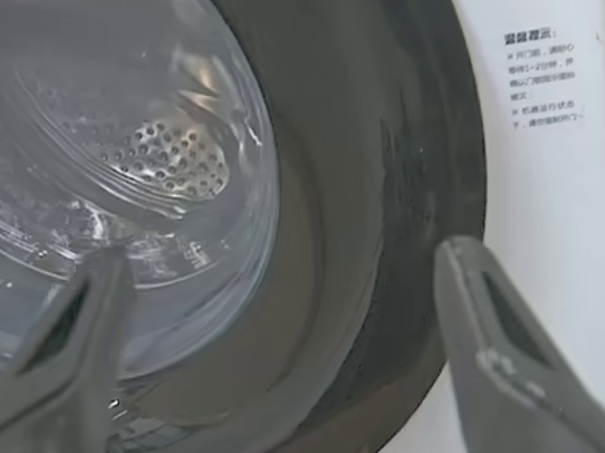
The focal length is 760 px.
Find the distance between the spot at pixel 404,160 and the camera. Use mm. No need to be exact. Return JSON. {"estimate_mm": 285}
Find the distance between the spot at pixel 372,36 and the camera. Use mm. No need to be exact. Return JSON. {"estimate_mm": 262}
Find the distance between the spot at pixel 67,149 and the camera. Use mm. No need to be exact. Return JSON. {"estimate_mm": 407}
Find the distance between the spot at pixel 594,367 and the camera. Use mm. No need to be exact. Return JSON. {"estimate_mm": 374}
